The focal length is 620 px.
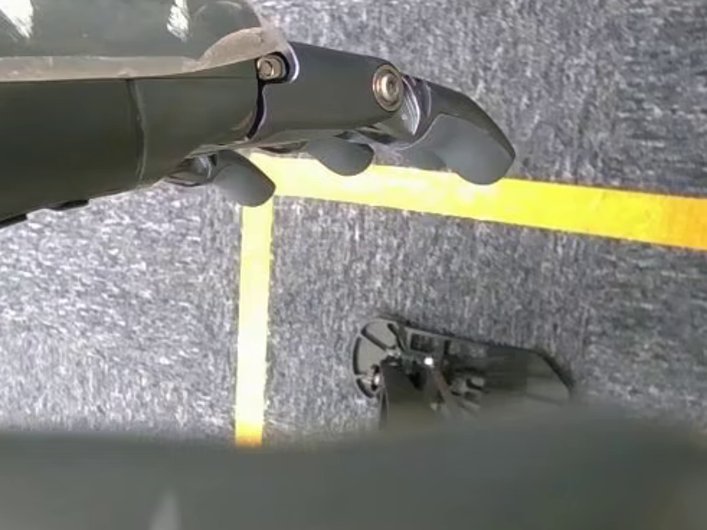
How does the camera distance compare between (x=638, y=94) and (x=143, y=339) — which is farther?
(x=143, y=339)

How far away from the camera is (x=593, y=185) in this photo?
565mm

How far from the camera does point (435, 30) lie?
0.600 m

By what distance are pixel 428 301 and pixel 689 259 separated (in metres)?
0.237

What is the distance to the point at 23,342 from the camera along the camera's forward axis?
2.881 ft

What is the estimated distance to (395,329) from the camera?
0.651m

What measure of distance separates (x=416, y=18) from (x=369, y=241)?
226mm

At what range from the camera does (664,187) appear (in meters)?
0.544

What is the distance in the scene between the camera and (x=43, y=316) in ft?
2.813

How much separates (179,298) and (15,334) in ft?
1.002

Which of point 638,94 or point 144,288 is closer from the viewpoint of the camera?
point 638,94

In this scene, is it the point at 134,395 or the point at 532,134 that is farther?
the point at 134,395

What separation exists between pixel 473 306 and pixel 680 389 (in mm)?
197

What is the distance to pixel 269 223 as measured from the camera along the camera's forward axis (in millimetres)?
702

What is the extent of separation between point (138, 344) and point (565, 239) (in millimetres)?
536

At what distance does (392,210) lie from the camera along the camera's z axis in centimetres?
64.1

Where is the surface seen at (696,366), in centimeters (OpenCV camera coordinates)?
(30.1, 8.9, 55.4)

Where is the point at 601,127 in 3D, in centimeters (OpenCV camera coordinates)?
(21.9, -12.2, 55.6)

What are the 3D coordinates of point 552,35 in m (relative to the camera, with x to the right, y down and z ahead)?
(0.178, -0.206, 0.561)

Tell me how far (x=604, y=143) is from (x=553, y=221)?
0.265ft

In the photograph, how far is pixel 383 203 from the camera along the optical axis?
64.4 centimetres
